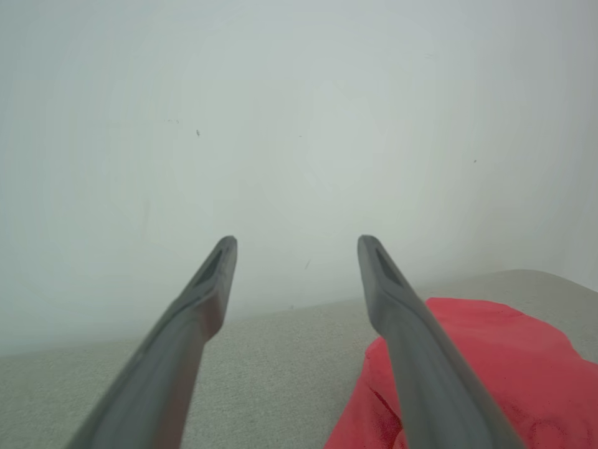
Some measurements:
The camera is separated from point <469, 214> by 71.7cm.
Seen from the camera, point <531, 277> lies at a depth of 60.6cm.
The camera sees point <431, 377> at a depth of 6.2cm.
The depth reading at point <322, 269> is 62.0cm.
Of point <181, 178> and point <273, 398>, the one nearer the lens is point <273, 398>.
